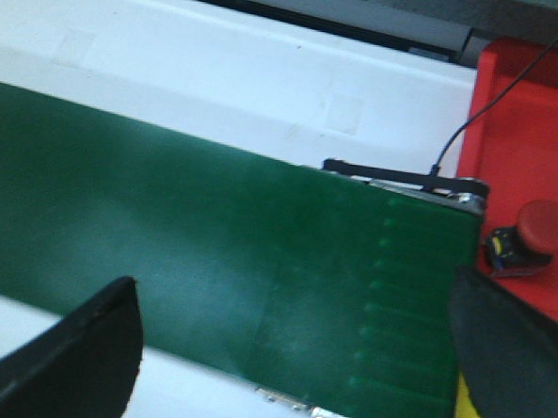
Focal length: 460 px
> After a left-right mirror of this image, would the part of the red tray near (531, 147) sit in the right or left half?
Left
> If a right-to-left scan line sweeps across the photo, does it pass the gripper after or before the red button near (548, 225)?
After
